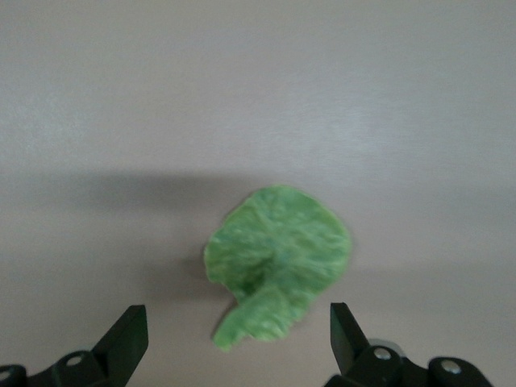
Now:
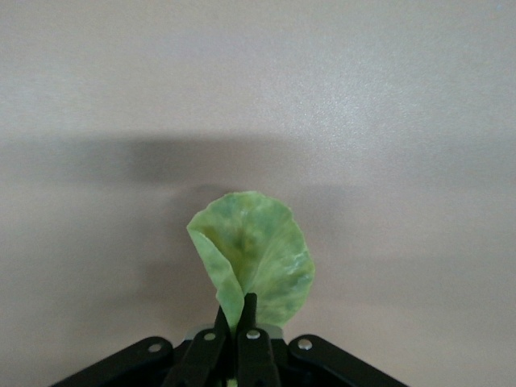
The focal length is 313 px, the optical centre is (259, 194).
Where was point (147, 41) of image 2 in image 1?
[206, 59]
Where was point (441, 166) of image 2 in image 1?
[427, 162]
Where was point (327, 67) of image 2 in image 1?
[341, 83]
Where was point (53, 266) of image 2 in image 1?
[113, 233]
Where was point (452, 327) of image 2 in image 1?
[439, 296]
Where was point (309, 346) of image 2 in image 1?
on the gripper
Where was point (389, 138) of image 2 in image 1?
[387, 138]
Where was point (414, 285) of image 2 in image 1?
[408, 259]
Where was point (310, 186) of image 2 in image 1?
[325, 174]
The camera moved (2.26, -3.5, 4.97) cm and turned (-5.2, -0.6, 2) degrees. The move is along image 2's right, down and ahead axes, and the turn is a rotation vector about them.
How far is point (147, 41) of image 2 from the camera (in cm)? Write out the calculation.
Match in image 1: (206, 59)
Lens distortion: small
Corrected for the turn = (206, 59) rotated by (5.2, 0.6, -2) degrees = (202, 26)
Shift in x = 202 − 147 = 55 px
Pixels from centre = 202 − 259 = -57 px
Depth = (focal length × move right − pixels from centre × move ahead) / shift = (313 × 2.26 − (-57) × 4.97) / 55 = (707.38 − (-283.29)) / 55 = 990.67 / 55 = 18.0 cm
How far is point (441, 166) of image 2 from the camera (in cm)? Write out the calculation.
Match in image 1: (427, 162)
Lens distortion: small
Corrected for the turn = (427, 162) rotated by (5.2, 0.6, -2) degrees = (432, 127)
Shift in y = 127 − 166 = -39 px
Pixels from centre = 127 − 194 = -67 px
Depth = (focal length × move down − pixels from centre × move ahead) / shift = (313 × (-3.5) − (-67) × 4.97) / (-39) = (-1095.5 − (-332.99)) / (-39) = -762.51 / (-39) = 19.6 cm
